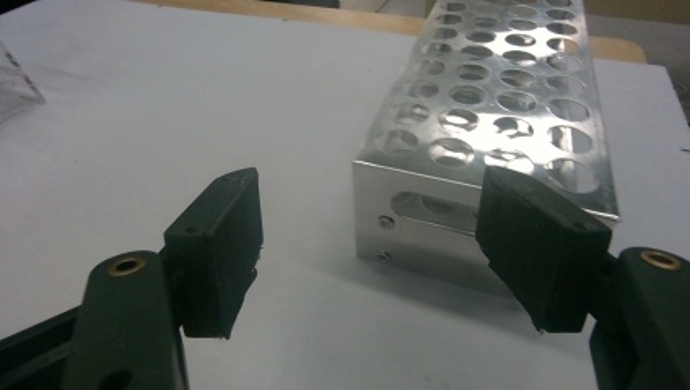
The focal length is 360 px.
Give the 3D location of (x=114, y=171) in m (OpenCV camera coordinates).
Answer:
(-0.173, -0.018, 0.264)

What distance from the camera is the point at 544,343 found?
16.6cm

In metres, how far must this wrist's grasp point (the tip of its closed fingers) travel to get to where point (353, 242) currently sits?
0.100

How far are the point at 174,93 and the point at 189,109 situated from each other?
1.42 inches

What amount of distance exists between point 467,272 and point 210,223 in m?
0.140

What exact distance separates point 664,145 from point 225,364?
327 millimetres

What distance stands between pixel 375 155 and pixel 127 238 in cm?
17.0

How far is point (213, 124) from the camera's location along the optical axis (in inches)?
11.75

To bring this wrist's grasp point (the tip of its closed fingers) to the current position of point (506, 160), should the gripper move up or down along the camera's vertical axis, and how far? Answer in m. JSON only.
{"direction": "up", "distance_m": 0.021}

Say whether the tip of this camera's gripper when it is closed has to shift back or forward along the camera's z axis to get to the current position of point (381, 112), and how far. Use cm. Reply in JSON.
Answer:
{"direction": "forward", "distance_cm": 6.1}

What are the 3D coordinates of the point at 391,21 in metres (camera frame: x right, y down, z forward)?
(0.061, -0.227, 0.463)

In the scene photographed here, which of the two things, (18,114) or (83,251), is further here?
(18,114)

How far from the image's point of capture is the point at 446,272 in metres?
0.183

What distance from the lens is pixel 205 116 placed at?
30.6 centimetres

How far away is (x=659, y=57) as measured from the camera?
165.2 cm

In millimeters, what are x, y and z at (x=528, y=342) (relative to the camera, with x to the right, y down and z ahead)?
(87, 70, 167)

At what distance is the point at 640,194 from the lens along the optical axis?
227 mm

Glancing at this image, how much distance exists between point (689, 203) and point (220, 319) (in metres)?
0.283

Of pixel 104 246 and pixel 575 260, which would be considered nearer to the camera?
pixel 575 260

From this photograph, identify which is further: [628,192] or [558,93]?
[628,192]

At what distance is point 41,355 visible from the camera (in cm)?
6.1

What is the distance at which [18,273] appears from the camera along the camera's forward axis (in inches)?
8.14

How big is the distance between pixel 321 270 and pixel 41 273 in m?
0.165

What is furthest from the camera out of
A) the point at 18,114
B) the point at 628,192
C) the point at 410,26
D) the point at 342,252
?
the point at 410,26

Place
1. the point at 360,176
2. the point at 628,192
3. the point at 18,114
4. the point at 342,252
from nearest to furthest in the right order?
1. the point at 360,176
2. the point at 342,252
3. the point at 628,192
4. the point at 18,114

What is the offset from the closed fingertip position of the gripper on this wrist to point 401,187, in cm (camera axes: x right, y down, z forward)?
(1.5, -1.0, 3.9)

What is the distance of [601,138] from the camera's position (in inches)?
6.00
